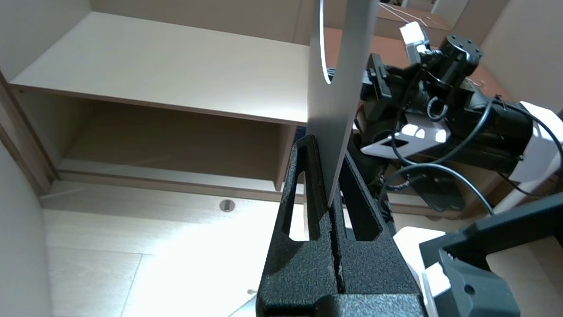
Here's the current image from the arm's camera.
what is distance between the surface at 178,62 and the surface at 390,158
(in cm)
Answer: ~79.6 centimetres.
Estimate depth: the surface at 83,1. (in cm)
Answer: ~113.4 centimetres.
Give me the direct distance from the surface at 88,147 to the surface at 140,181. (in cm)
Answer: ~24.4 centimetres.
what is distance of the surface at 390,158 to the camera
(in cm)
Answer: ~52.9 centimetres.
